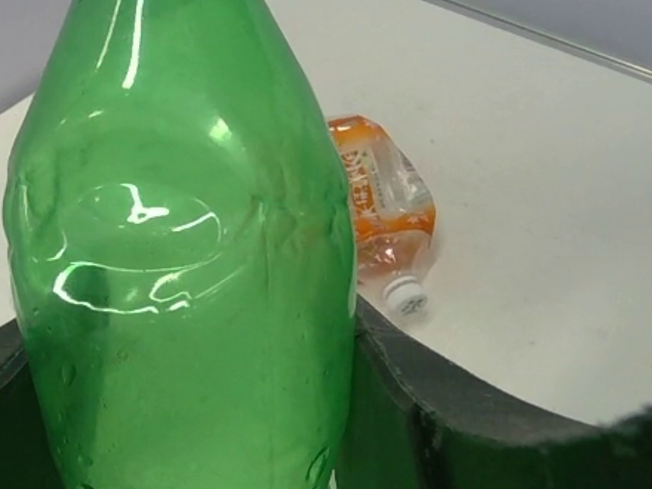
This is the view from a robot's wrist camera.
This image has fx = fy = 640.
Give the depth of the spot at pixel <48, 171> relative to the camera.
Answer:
It's 3.2 in away.
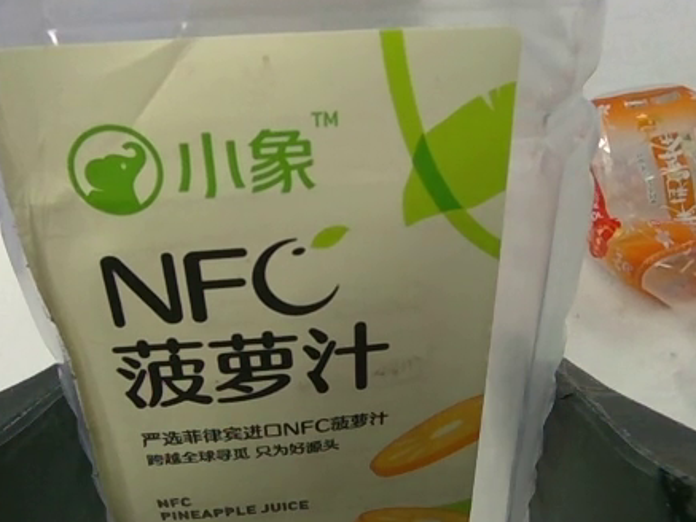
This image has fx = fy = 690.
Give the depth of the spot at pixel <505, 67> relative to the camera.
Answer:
It's 2.9 in away.
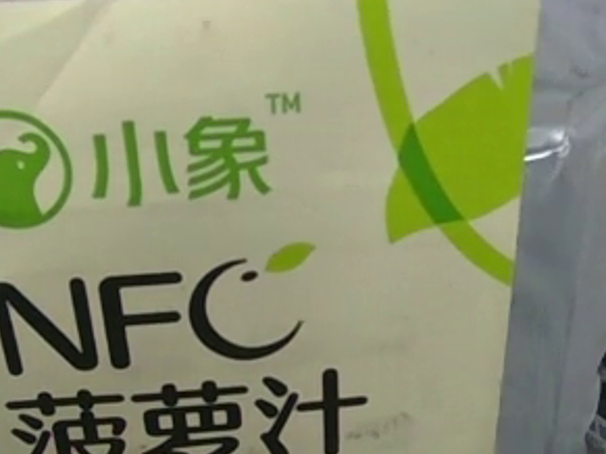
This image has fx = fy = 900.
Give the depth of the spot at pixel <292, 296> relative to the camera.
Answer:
It's 3.1 in away.
